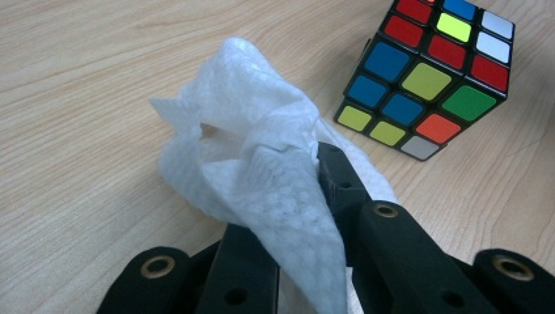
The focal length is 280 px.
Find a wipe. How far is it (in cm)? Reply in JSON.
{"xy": [237, 165], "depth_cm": 7.6}
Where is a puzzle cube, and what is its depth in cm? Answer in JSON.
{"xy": [428, 83], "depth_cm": 11.3}
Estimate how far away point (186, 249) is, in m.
0.113
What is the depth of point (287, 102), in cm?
8.5
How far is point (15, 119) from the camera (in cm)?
12.6
